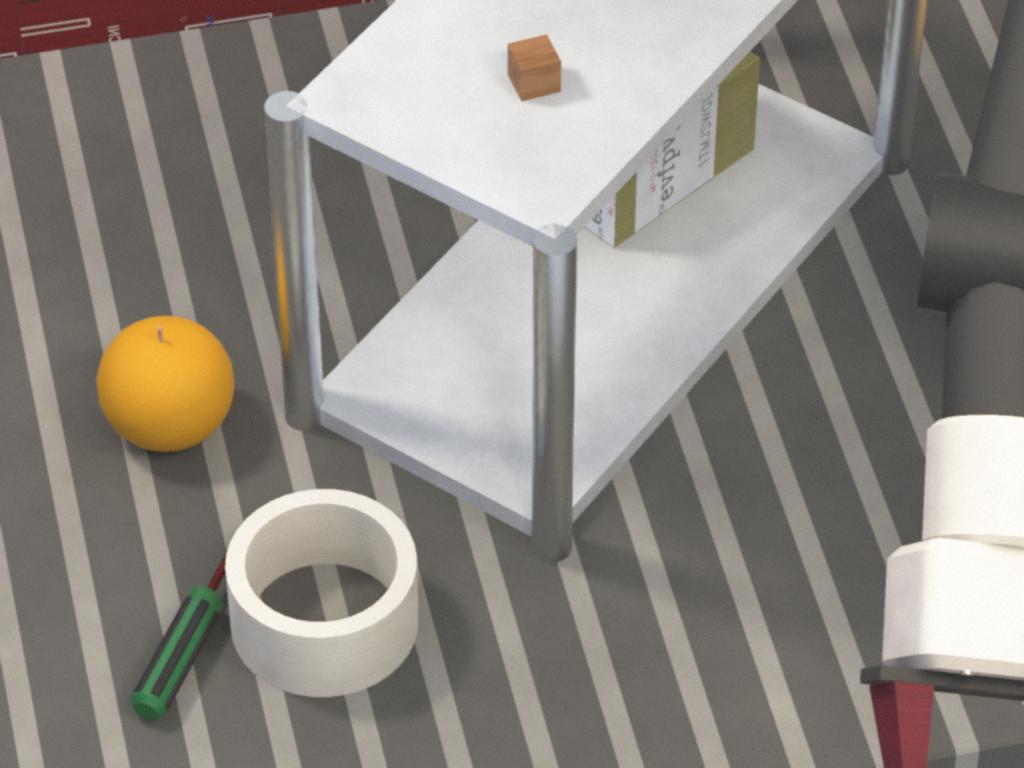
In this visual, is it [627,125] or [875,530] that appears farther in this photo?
[875,530]

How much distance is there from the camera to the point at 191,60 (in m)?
2.208

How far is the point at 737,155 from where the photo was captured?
6.989 feet

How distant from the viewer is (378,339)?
204.5 cm

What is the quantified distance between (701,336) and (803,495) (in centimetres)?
11.3

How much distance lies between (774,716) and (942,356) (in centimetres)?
26.1

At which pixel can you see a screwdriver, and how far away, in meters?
(178, 649), 1.897 meters

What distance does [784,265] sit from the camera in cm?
208.1

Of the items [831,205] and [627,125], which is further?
[831,205]

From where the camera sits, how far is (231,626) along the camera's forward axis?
75.47 inches

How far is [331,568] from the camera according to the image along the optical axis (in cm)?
195.6

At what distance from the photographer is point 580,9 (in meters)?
1.902

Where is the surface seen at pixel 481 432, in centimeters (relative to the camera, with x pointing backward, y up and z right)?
(-200.1, -2.5, -1.6)

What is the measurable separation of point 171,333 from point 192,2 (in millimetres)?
549

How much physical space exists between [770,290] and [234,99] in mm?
337

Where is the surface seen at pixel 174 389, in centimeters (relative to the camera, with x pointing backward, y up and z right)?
(-196.2, -0.3, -17.3)

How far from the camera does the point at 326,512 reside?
192.8cm

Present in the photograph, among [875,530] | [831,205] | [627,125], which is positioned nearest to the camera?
[627,125]
